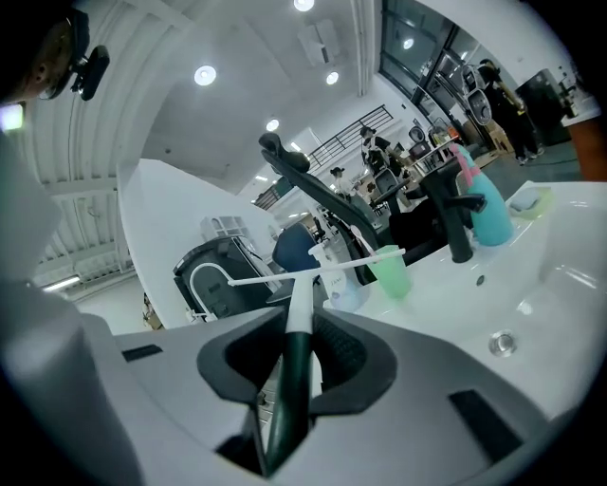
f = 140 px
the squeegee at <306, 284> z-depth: 13 cm
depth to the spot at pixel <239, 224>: 293 cm
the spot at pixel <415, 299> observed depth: 20 cm
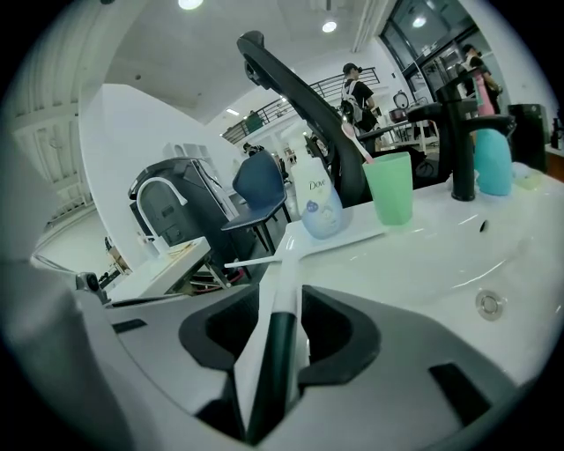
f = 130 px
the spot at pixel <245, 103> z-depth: 418 cm
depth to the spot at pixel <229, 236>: 87 cm
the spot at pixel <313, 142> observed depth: 41 cm
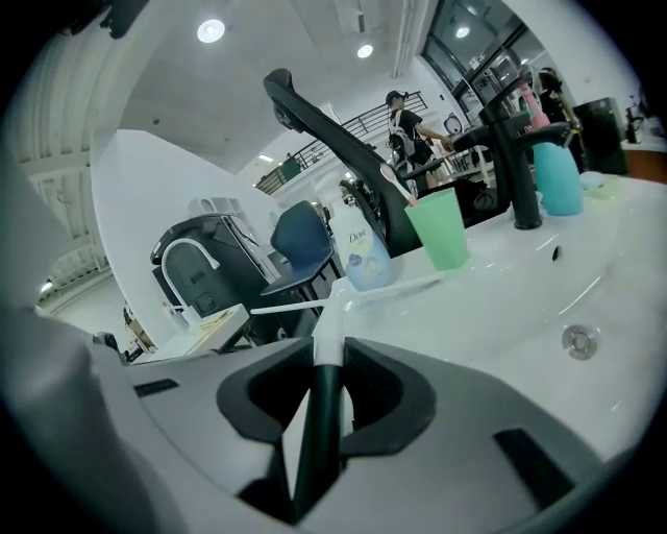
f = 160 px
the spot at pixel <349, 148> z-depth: 29 cm
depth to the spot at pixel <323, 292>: 161 cm
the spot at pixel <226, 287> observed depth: 78 cm
